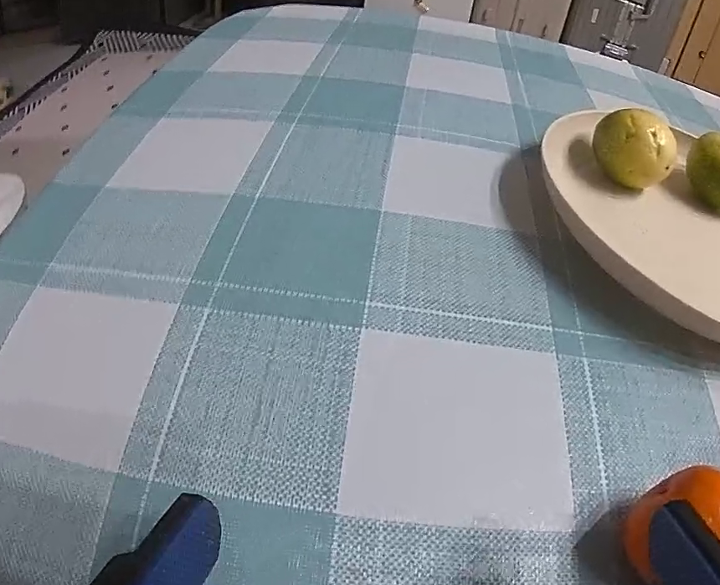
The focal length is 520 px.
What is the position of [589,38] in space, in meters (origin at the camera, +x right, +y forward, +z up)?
(0.833, 1.667, 1.004)

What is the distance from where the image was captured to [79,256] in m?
0.24

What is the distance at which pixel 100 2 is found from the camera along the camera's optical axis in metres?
1.71

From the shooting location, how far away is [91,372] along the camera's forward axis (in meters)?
0.20

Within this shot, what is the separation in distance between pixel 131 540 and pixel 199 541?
0.07 metres

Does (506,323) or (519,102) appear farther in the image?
(519,102)

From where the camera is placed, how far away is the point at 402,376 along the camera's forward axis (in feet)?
0.67

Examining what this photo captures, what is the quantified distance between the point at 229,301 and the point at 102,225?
0.10 metres

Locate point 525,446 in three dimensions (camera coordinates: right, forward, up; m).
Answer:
(0.063, 0.184, -0.059)

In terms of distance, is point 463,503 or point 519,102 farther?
point 519,102

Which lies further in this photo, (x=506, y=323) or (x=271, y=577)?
(x=506, y=323)

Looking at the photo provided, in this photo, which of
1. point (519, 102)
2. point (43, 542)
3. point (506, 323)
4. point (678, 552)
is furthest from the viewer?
point (519, 102)

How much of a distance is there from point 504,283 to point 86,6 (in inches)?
91.23

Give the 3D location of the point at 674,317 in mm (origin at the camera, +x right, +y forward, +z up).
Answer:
(149, 212, -9)

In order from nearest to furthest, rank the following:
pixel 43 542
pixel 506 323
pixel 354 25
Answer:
pixel 43 542 < pixel 506 323 < pixel 354 25

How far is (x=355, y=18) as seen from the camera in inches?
20.29

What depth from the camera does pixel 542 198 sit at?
29.9 cm

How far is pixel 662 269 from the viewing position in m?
0.26

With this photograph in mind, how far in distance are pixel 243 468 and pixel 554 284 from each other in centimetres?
17.2

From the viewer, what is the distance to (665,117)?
0.42m

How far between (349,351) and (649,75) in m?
0.55

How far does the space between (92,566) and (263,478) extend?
0.07m

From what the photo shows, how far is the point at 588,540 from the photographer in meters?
0.16
